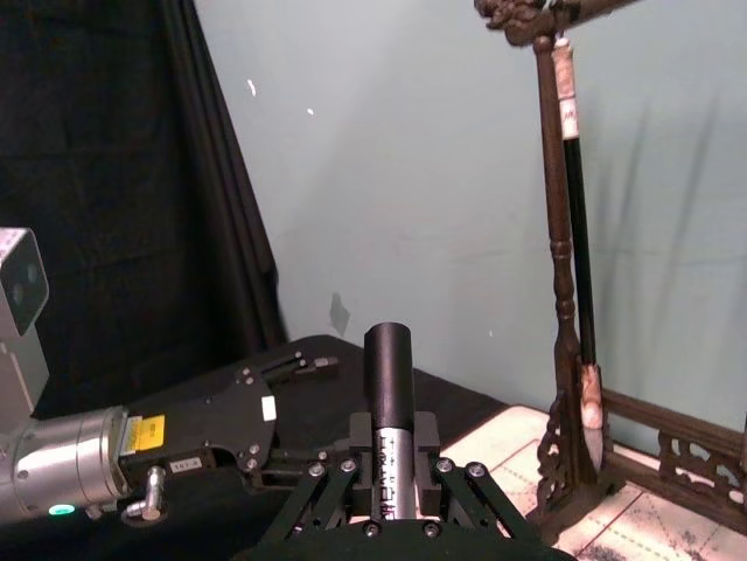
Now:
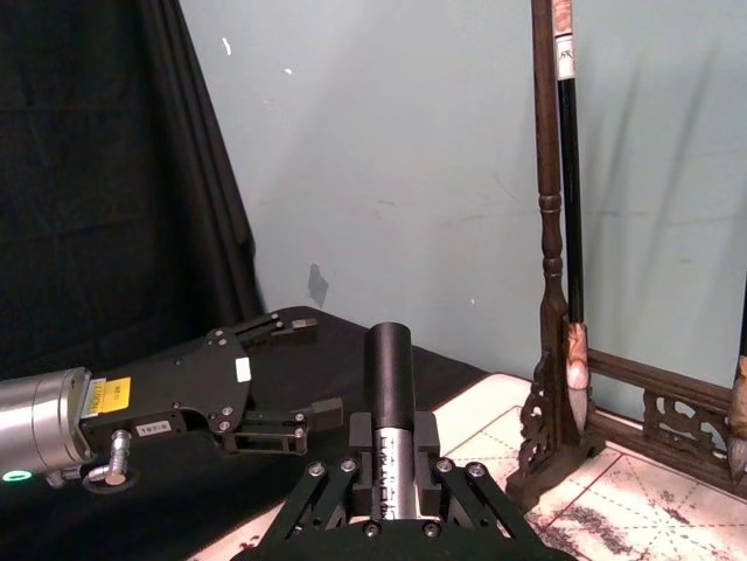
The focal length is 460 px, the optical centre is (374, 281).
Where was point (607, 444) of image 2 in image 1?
[627, 482]
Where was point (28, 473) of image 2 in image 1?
[71, 507]
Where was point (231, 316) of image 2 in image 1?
[255, 344]
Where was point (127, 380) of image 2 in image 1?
[162, 418]
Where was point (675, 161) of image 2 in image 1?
[684, 203]
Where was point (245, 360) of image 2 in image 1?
[271, 399]
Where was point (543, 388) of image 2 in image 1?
[559, 427]
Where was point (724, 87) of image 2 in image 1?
[728, 134]
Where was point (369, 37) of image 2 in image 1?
[386, 83]
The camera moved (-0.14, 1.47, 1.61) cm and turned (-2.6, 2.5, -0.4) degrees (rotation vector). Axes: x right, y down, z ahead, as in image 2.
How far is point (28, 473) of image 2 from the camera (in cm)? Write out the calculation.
Match in image 1: (71, 507)
Lens distortion: small
With the camera's turn undone = (71, 507) rotated by (2.6, -2.5, 0.4) degrees = (47, 486)
Disparity in x = 47 − 28 = 19 px
Pixels from centre = 47 − 374 = -327 px
Depth = (focal length × move right − pixels from centre × move ahead) ÷ disparity = (460 × (-0.14) − (-327) × 1.61) ÷ 19 = (-64.4 − (-526.47)) ÷ 19 = 462.07 ÷ 19 = 24.3 cm
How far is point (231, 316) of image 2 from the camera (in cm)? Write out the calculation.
Match in image 1: (255, 344)
Lens distortion: small
With the camera's turn undone = (255, 344) rotated by (2.6, -2.5, 0.4) degrees = (234, 323)
Disparity in y = 323 − 316 = 7 px, too small to triangulate
Estimated depth ≈ 86.7 cm
